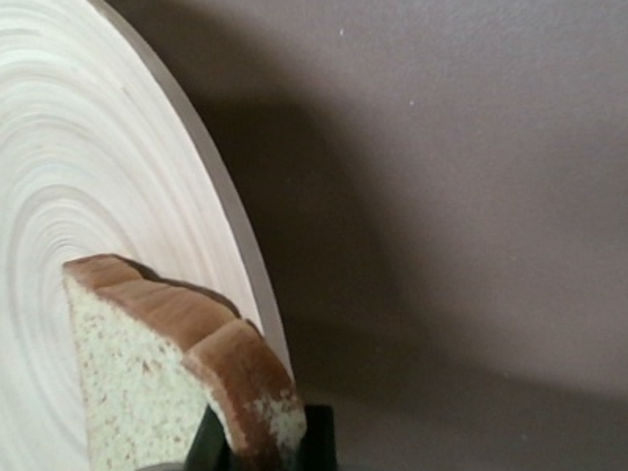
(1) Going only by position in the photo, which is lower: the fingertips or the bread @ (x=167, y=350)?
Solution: The fingertips
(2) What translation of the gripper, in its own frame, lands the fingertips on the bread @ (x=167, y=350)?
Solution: 30 mm to the left, 23 mm up, 9 mm forward
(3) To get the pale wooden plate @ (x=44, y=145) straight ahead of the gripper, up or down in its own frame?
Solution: Up
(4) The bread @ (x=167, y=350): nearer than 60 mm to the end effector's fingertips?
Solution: Yes
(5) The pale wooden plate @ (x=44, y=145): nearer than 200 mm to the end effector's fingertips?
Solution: Yes
